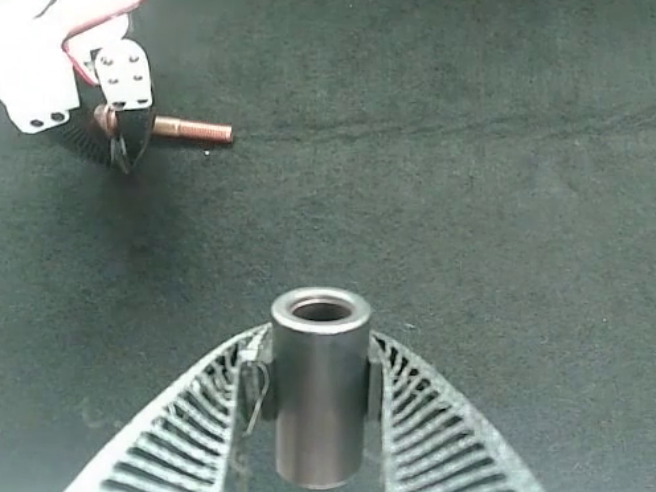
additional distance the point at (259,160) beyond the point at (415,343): 4.5 cm
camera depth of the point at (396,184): 32.5 cm
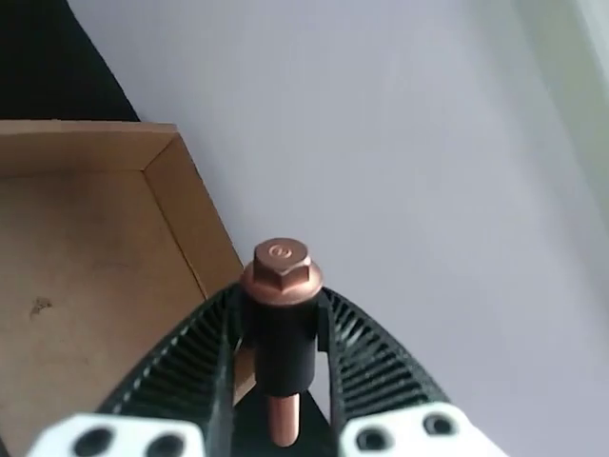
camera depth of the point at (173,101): 28.6 cm
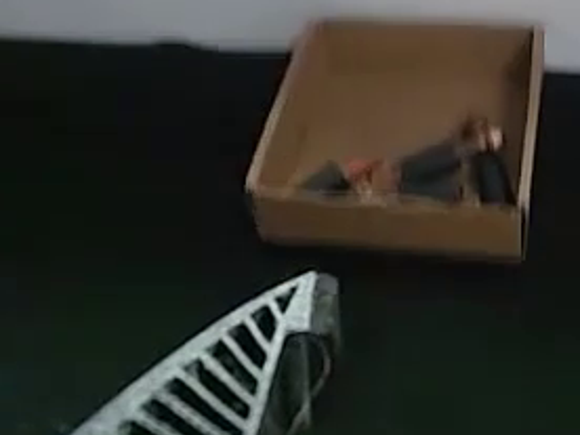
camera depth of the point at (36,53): 77.0 cm
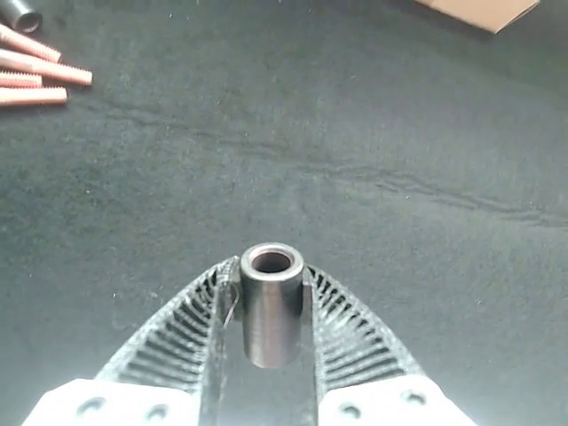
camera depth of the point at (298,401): 25.5 cm
